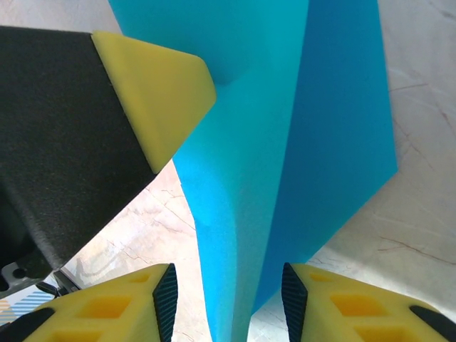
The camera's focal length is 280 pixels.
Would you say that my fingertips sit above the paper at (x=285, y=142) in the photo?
No.
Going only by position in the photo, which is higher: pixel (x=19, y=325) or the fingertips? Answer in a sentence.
In the photo, the fingertips appear higher than pixel (x=19, y=325).
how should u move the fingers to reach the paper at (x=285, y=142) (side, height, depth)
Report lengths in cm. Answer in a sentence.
The hand-frame displacement from the fingertips to the paper at (x=285, y=142) is 1.8 cm right, 4.1 cm up and 1.8 cm forward.
